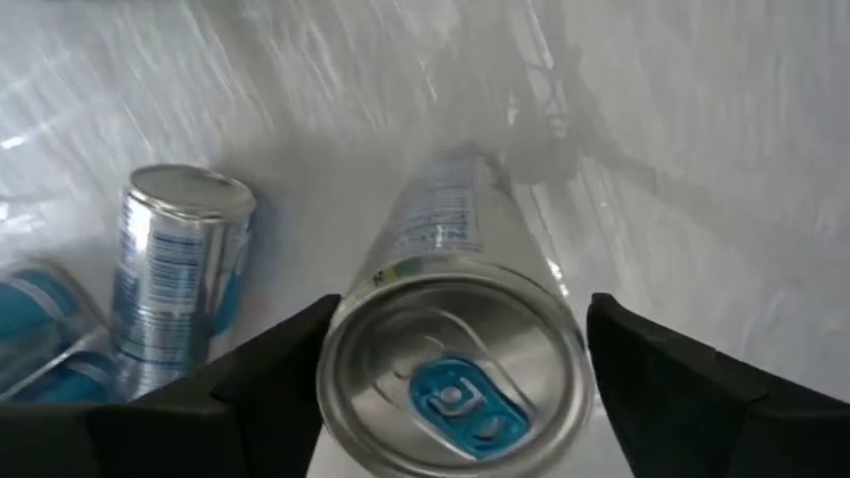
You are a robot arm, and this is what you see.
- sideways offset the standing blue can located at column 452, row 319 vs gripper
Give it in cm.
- 0.5 cm to the left
